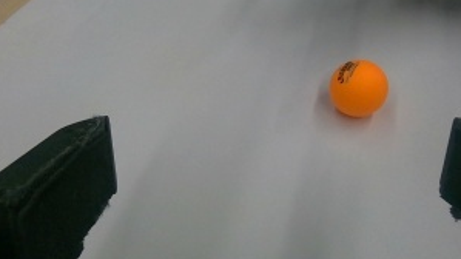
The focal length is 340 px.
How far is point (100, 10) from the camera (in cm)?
38.0
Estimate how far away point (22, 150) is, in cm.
26.3
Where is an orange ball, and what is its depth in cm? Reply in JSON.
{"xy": [358, 82], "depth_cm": 22.2}
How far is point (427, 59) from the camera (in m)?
0.278
